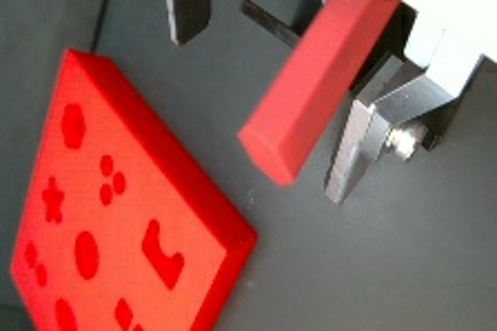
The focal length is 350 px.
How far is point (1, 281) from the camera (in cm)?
46.6
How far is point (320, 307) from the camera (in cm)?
26.7
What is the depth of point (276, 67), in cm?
27.8
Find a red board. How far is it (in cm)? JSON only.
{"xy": [114, 245], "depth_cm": 31.6}
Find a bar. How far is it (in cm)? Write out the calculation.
Position in the image: (313, 78)
Edge pixels: (289, 59), (343, 95)
Span in the image = sqrt((343 - 289)^2 + (95 - 59)^2) = 65 px
True span ≈ 3.0 cm
Distance from the camera = focal length * true span / span in the image = 350 * 3.0 / 65 = 16.2 cm
